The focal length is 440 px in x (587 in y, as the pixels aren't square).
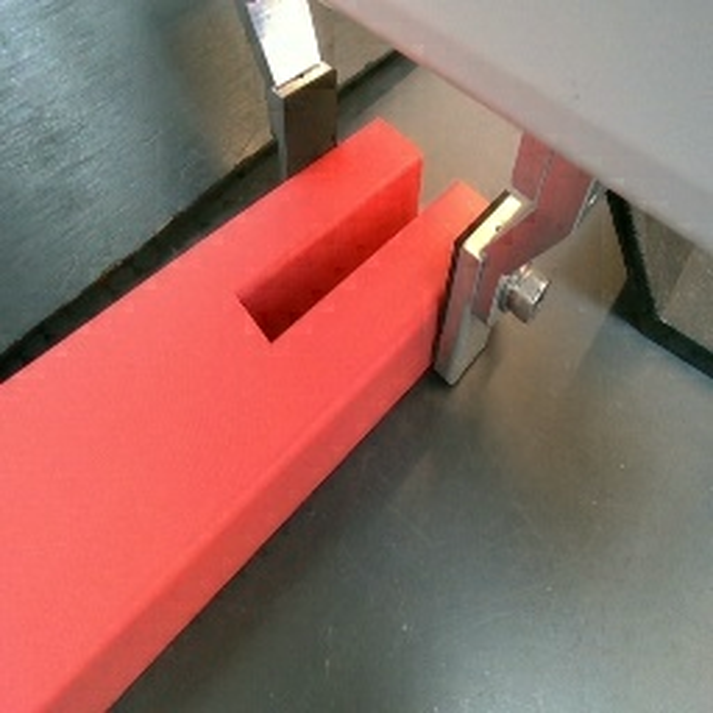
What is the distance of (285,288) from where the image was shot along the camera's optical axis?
13.7 centimetres

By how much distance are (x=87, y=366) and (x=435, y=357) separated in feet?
0.314

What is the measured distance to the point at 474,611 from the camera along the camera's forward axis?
4.07 inches

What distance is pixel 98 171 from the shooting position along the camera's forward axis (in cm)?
15.3

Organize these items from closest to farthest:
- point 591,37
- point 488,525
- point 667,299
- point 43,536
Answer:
point 591,37
point 43,536
point 488,525
point 667,299

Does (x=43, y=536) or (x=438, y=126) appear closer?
(x=43, y=536)

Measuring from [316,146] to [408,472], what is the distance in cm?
9.1

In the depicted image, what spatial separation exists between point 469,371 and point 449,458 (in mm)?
24

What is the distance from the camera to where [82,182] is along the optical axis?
0.495 ft

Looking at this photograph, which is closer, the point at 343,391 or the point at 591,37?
the point at 591,37

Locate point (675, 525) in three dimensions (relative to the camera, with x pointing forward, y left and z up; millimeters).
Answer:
(111, -84, -32)

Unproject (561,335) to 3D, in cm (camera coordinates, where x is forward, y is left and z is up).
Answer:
(14.1, -6.9, 0.6)

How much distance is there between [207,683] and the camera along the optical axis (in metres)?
0.099

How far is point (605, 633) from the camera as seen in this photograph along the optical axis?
100mm

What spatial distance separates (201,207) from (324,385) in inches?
3.75

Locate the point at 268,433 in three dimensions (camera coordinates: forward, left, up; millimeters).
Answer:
(105, 19, -13)

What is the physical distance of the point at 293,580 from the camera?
0.109 meters

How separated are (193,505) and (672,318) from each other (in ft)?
0.472

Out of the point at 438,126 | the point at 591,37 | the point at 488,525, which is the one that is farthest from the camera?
the point at 438,126

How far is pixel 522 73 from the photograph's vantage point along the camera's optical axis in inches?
2.48

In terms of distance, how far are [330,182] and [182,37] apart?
3.19 inches

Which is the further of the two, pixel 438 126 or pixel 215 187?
pixel 438 126

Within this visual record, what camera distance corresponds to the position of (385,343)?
0.386 ft
